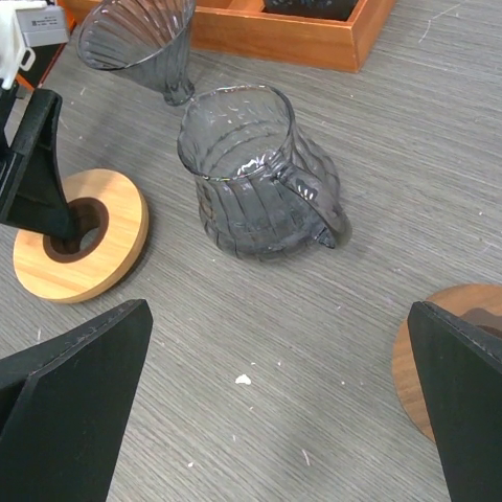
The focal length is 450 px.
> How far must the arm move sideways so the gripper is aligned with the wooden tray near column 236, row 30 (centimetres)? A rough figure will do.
left 4 cm
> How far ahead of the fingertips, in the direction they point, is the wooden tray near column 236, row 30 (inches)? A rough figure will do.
14 in
